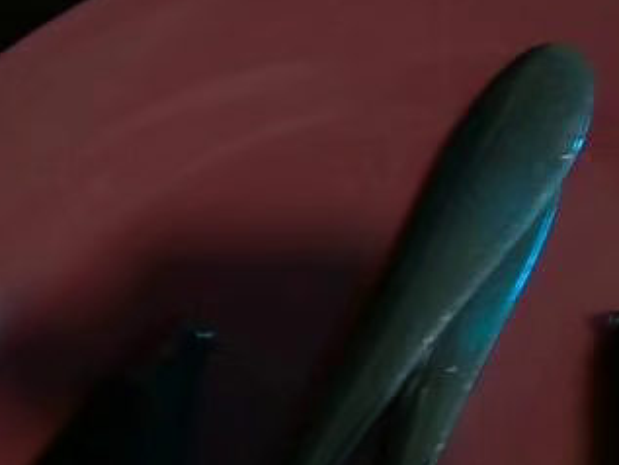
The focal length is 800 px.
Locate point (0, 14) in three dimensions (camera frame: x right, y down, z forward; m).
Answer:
(-0.067, -0.047, 0.175)

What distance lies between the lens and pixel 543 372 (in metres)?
0.105

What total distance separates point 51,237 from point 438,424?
0.212ft

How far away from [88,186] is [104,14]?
0.092 feet

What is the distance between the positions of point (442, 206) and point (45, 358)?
62mm

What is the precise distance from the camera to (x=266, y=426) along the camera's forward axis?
4.21 inches

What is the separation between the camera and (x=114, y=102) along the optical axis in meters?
0.126

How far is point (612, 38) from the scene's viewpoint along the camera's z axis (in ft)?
0.371

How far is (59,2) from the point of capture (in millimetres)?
172

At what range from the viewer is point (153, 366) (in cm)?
11.1

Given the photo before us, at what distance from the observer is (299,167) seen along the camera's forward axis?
4.79 inches

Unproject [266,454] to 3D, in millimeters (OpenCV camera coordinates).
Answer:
(-6, 29, 105)

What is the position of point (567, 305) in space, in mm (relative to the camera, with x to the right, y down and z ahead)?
(36, 10, 108)

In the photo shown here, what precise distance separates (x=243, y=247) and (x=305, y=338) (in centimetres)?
1.8

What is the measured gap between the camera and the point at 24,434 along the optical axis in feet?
0.377

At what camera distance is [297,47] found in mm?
124
